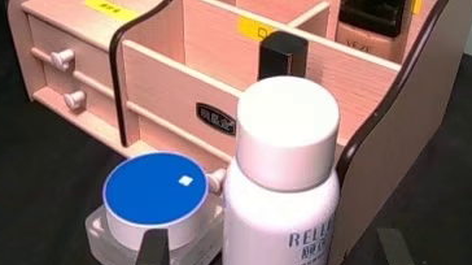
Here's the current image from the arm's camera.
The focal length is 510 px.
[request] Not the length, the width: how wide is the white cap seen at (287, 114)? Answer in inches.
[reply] 1.3
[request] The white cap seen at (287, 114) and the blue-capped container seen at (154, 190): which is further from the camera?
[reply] blue-capped container
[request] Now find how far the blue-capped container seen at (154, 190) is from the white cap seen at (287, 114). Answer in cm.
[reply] 11.6
